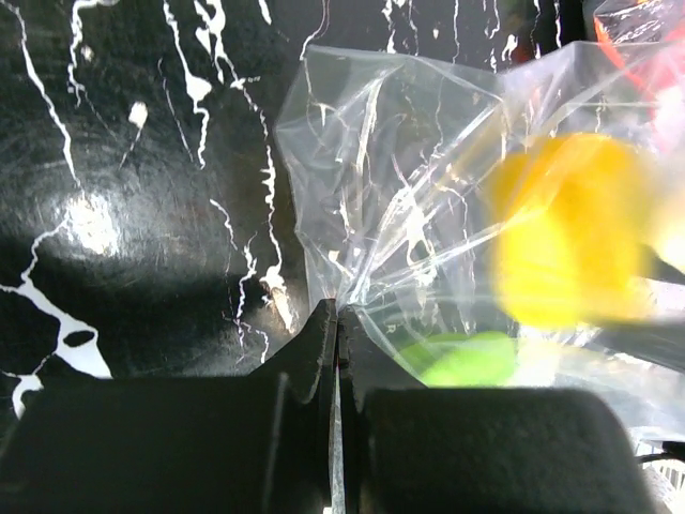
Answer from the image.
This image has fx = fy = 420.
Please report the distance between the lens and the spot at pixel (20,78). (in centimeters) No need to be exact.
About 10 centimeters from the camera.
Need depth of the spot at pixel (24,303) from the camera. (in centimeters) No need to be exact.
It's roughly 11 centimeters from the lens.
Say how far the spot at pixel (10,344) is from the spot at pixel (20,78). (in centimeters) No need to be exact.
7 centimeters
What's the camera depth reading for the spot at pixel (430,451), in centimeters? No need to be exact.
The spot at pixel (430,451) sits about 3 centimeters away.
How far is the spot at pixel (112,407) from where the picture was taken, in centimeters? No need to be exact.
Estimated at 3 centimeters.
Checking: how far is the spot at pixel (331,160) from my camera right now, in centimeters? No need to be exact.
The camera is 17 centimeters from the spot at pixel (331,160).
How much farther into the scene does the spot at pixel (293,33) lie than the spot at pixel (10,344), in centimeters? No need to be exact.
The spot at pixel (293,33) is 5 centimeters farther back.
